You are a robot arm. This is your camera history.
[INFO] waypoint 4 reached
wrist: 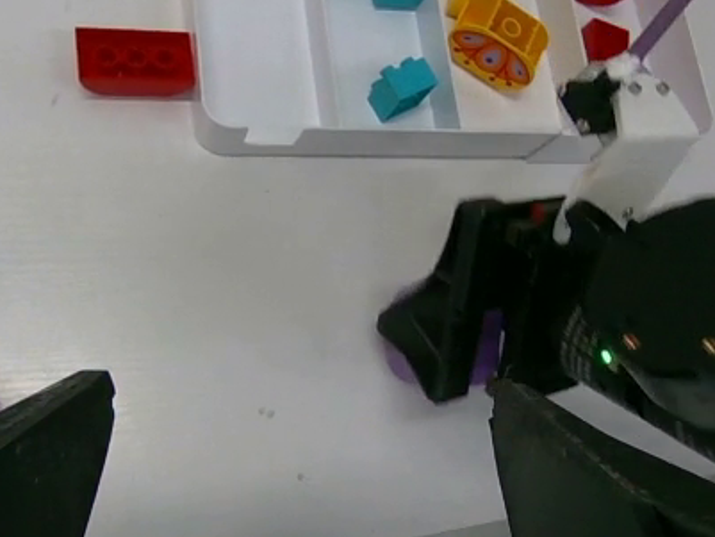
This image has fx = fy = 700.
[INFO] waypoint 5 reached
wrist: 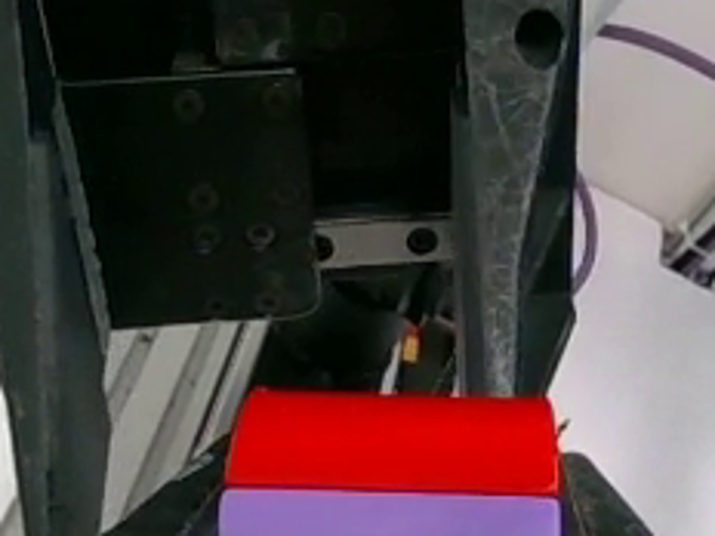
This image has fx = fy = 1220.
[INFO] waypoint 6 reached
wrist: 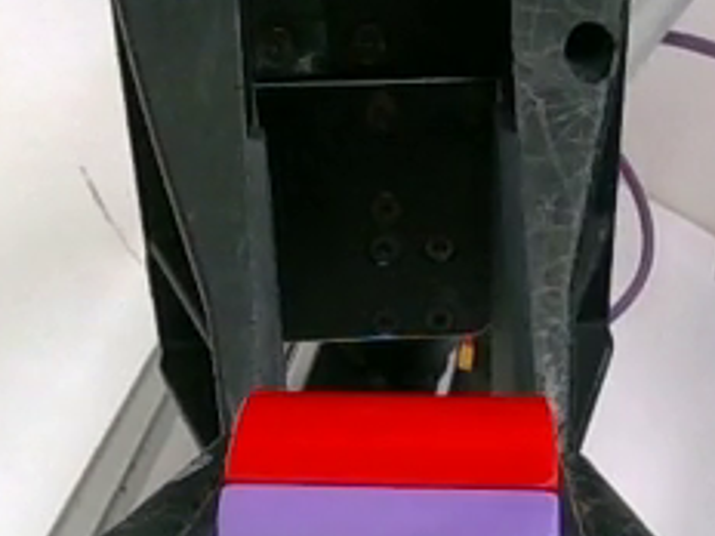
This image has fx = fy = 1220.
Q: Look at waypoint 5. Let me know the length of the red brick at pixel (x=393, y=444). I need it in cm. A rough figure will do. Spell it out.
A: three centimetres
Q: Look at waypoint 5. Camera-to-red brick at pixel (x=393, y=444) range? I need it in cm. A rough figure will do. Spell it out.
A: twelve centimetres
